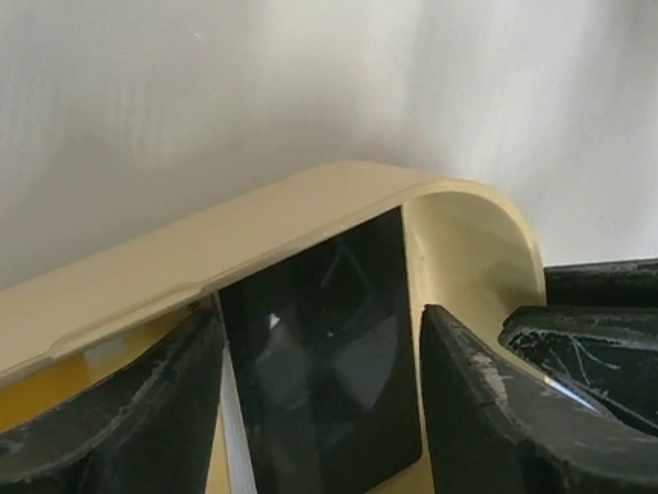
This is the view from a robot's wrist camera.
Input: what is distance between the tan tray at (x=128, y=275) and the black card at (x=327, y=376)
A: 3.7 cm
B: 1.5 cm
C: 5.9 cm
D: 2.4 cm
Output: C: 5.9 cm
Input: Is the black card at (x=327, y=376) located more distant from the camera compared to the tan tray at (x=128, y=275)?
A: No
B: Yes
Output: B: Yes
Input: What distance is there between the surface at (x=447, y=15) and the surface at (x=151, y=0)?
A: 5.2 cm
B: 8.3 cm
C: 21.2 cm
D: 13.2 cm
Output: B: 8.3 cm
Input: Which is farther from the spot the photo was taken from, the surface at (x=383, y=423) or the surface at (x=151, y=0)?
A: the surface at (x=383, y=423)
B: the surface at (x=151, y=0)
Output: A: the surface at (x=383, y=423)
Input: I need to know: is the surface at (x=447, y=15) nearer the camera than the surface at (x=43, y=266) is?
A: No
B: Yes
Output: A: No
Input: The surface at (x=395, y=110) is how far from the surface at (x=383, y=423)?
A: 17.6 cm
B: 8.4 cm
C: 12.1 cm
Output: B: 8.4 cm
